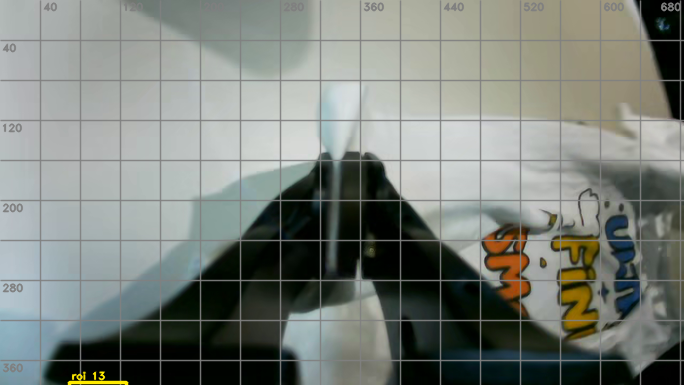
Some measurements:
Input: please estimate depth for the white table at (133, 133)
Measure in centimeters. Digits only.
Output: 17.8
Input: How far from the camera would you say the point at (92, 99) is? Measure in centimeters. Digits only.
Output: 17.2
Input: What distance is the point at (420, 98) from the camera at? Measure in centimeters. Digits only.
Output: 28.3
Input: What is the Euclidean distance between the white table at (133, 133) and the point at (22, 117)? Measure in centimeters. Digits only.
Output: 5.2
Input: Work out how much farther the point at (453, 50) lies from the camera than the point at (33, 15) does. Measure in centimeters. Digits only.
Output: 15.1
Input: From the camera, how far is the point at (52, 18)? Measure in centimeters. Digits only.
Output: 17.1
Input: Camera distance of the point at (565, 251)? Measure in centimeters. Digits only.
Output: 29.1
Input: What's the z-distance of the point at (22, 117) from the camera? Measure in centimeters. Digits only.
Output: 15.7
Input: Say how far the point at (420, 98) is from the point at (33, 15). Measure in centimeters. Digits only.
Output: 28.3
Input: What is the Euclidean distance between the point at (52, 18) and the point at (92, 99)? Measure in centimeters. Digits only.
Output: 5.6
